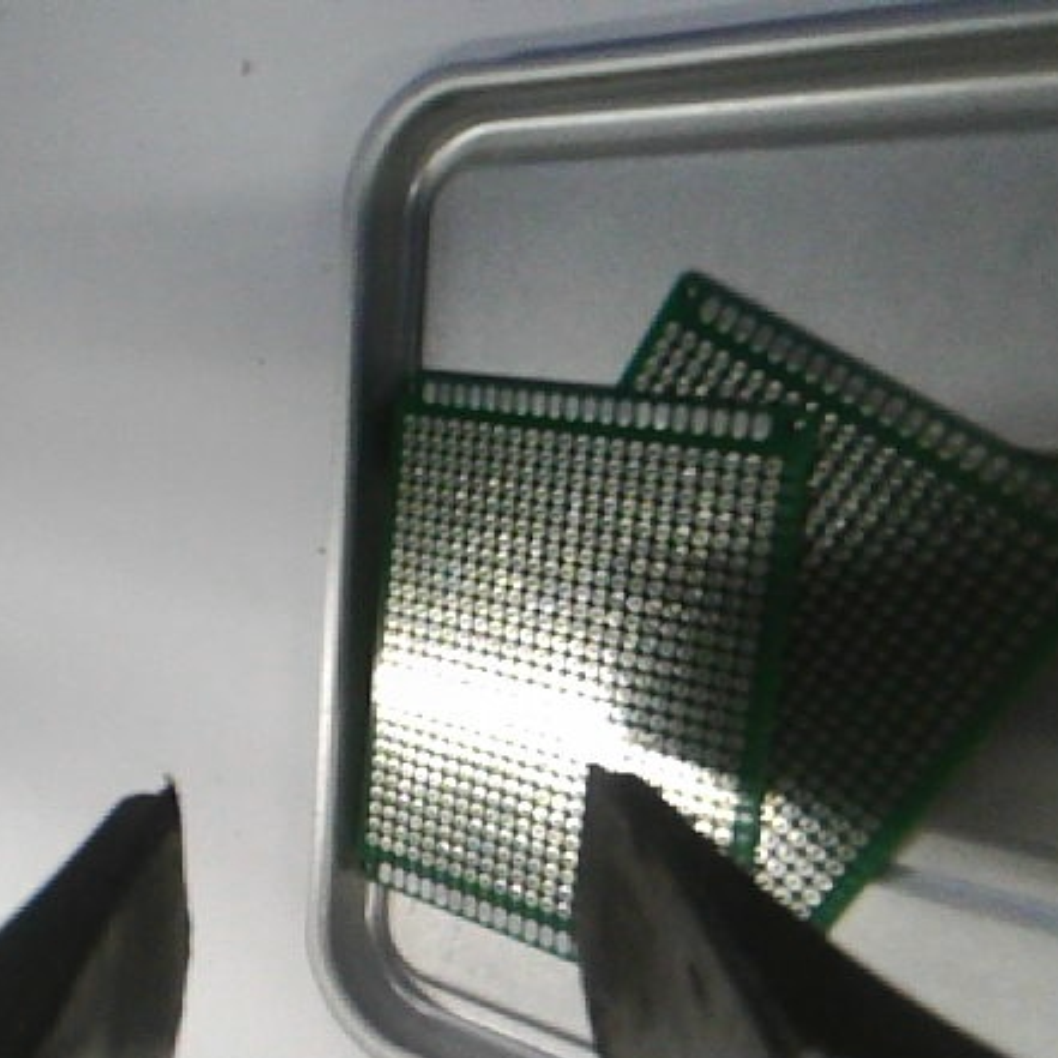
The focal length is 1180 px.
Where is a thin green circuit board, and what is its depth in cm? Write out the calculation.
Position in the image: (591, 557)
Endpoints: (543, 946), (610, 394)
Span in pixels = sqrt((610 - 543)^2 + (946 - 394)^2) = 556 px
Actual span: about 7.9 cm
Depth = focal length * actual span / span in pixels = 1180 * 7.9 / 556 = 16.8 cm
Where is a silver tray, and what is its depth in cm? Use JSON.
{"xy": [905, 178], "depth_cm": 13.6}
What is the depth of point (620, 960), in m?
0.099
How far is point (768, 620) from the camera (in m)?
0.147
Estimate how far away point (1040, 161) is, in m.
0.128
